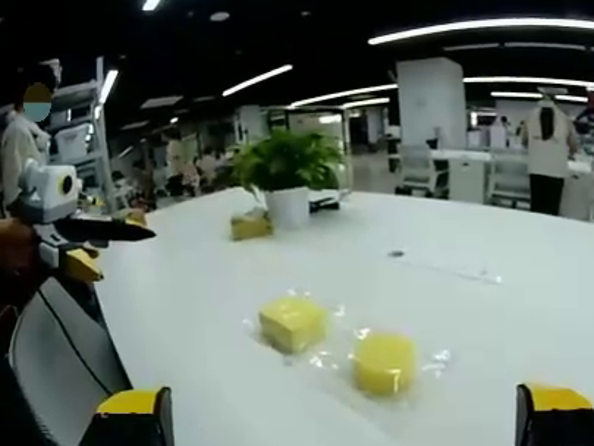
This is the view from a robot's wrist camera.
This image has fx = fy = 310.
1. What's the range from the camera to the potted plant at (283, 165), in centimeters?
From the viewpoint of this photo, the potted plant at (283, 165) is 90.1 centimeters away.
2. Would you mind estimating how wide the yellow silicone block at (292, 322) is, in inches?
A gripper closing on the yellow silicone block at (292, 322) needs an opening of about 3.7 inches.
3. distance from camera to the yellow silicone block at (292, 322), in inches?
Seen from the camera, the yellow silicone block at (292, 322) lies at a depth of 16.4 inches.
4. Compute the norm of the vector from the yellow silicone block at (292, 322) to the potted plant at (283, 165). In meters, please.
Measured in 3D, the distance from the yellow silicone block at (292, 322) to the potted plant at (283, 165) is 0.616 meters.
